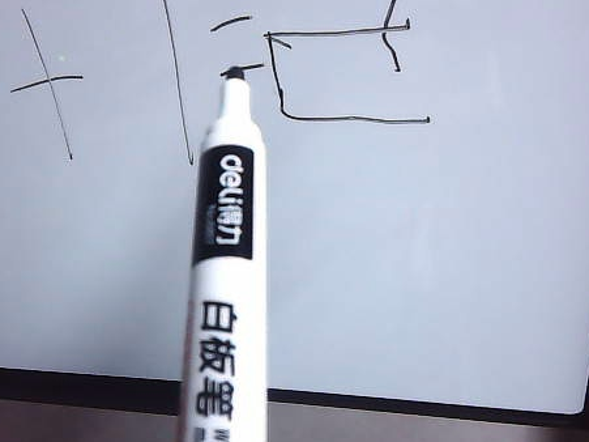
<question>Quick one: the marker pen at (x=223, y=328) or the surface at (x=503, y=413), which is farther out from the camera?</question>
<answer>The surface at (x=503, y=413).</answer>
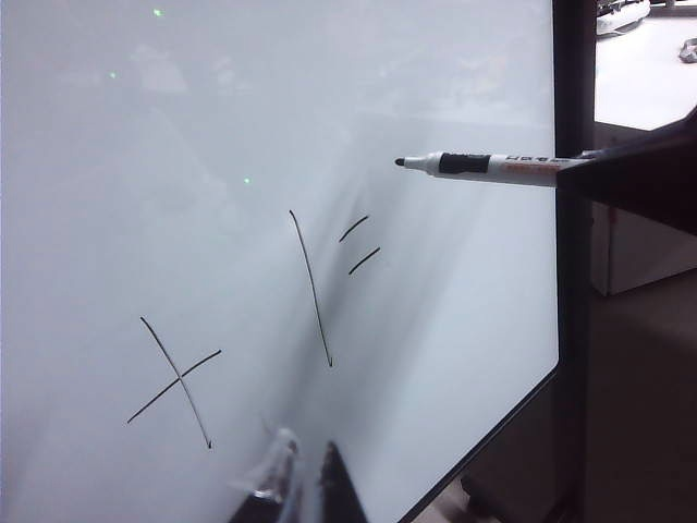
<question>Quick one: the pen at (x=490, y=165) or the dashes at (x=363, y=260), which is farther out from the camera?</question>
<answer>The dashes.</answer>
